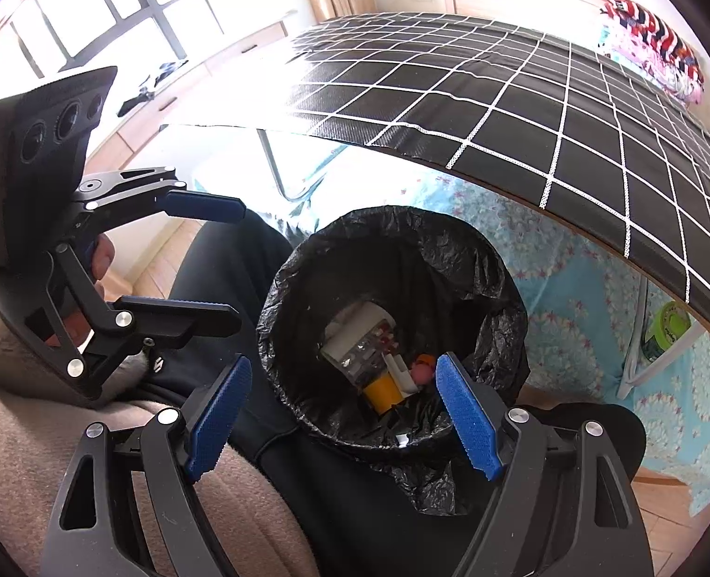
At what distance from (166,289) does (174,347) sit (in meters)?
1.341

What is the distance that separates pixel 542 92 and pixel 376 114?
0.139m

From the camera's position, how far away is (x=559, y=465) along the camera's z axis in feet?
0.183

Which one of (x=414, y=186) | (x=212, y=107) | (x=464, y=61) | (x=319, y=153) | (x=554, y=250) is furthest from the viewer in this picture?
(x=319, y=153)

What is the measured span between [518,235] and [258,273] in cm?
39.3

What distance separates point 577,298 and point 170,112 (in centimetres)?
162.1

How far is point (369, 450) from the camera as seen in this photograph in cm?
20.9

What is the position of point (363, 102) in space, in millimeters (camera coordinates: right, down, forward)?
(7, -130, 171)

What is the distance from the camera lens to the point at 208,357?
260 millimetres

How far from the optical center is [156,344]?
0.091 m

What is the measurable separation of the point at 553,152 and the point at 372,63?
0.617 ft

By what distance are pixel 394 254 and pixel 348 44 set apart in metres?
0.282

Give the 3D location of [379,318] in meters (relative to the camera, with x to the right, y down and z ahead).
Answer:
(0.033, 0.039, 0.377)

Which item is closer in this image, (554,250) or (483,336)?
(483,336)

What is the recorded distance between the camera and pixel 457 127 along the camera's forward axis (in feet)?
0.450

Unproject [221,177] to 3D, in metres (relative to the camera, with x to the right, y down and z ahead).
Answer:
(-0.357, -0.297, 0.672)

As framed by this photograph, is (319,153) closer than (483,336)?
No

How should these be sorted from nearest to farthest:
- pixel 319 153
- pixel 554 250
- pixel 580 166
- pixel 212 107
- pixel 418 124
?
1. pixel 580 166
2. pixel 418 124
3. pixel 212 107
4. pixel 554 250
5. pixel 319 153

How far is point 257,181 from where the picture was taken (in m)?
0.618

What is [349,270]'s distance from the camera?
1.115 ft

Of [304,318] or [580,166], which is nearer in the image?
[580,166]

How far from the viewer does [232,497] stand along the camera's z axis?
0.465 ft

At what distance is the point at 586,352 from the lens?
11.95 inches
